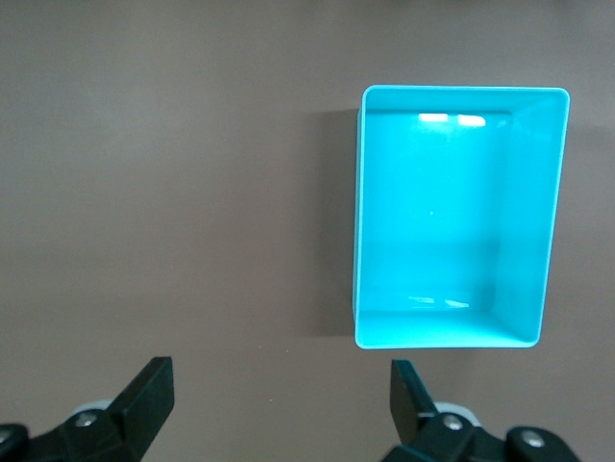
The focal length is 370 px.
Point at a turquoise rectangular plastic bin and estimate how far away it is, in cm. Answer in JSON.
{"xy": [459, 163], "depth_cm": 53.4}
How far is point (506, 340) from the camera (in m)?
0.482
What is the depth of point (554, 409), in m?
0.606
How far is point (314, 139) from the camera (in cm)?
52.3
